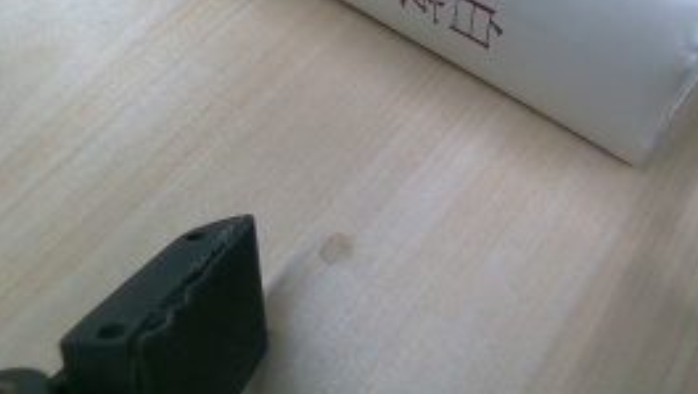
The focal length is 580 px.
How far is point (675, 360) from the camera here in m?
0.09

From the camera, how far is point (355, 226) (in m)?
0.11

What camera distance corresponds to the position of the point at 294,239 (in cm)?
11.3

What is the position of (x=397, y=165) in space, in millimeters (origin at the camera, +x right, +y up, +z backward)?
(10, 7, -119)

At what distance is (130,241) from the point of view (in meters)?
0.12

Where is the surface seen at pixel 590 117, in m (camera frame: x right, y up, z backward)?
(0.047, 0.015, -0.106)

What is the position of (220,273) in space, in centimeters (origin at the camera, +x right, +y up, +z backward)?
(-1.7, -1.0, -7.9)

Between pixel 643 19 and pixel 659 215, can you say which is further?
pixel 659 215

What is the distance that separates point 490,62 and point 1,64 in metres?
0.11

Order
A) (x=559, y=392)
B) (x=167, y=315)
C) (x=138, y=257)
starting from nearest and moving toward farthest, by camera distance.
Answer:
(x=167, y=315) → (x=559, y=392) → (x=138, y=257)

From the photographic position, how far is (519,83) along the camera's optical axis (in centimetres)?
11.3

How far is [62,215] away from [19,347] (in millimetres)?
26

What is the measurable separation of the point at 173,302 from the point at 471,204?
62 millimetres

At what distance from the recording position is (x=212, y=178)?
0.12 meters

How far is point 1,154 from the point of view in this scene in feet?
0.43

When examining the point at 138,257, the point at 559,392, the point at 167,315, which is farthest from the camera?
the point at 138,257

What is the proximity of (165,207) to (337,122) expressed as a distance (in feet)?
0.13

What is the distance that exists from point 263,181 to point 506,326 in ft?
0.18

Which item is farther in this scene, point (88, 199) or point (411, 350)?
point (88, 199)

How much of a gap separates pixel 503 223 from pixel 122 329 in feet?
0.23

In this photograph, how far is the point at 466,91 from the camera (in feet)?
0.42

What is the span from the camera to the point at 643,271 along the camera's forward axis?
0.330 feet

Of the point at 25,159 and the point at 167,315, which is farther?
the point at 25,159
